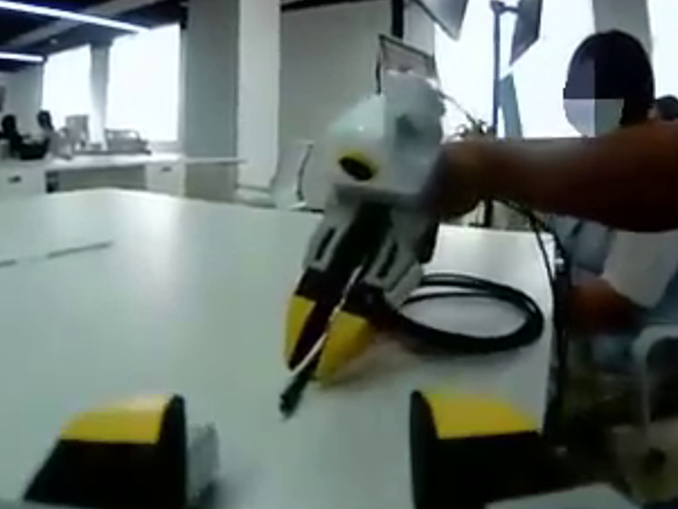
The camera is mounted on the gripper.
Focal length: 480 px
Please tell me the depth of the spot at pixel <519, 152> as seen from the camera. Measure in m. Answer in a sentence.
The spot at pixel <519, 152> lies at roughly 0.346 m from the camera.
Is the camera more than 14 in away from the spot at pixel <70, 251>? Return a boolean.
true
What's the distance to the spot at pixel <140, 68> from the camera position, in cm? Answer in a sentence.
The distance between the lens and the spot at pixel <140, 68> is 555.7 cm.
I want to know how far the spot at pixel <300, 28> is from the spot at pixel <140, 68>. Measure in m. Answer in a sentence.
The spot at pixel <300, 28> and the spot at pixel <140, 68> sit about 2.251 m from each other.
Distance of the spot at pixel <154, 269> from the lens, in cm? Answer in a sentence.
The z-distance from the camera to the spot at pixel <154, 269> is 53.4 cm.
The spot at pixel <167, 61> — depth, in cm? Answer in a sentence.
The estimated depth of the spot at pixel <167, 61> from the camera is 538.9 cm.
